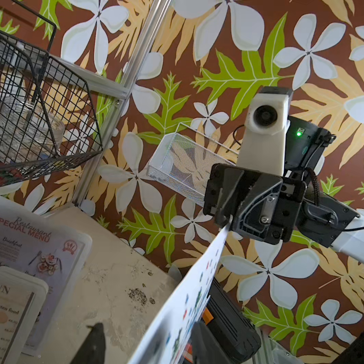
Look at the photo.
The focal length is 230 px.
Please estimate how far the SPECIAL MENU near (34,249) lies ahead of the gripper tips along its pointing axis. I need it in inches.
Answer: The SPECIAL MENU near (34,249) is 8.8 inches ahead.
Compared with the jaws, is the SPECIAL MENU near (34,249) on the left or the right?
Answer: Should be left.
